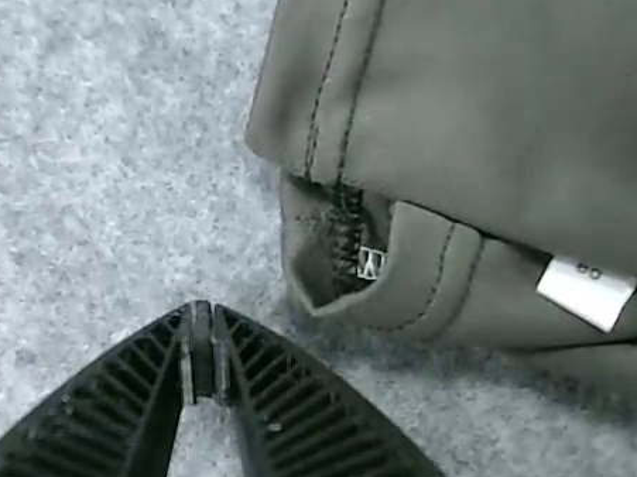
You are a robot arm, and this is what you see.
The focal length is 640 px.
Q1. From this vantage point, how far off is the white label near (588,291) (meters)? Roughly is fine.
A1. 0.12 m

